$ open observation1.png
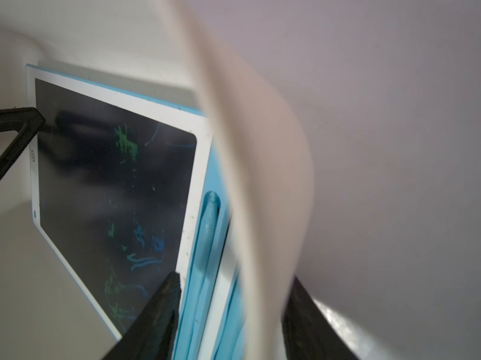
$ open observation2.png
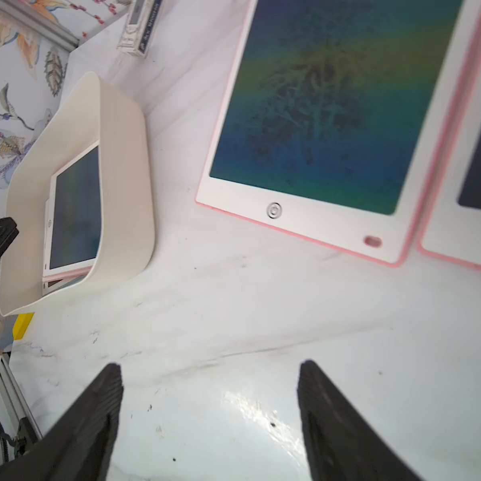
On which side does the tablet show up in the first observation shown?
left
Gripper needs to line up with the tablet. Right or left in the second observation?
right
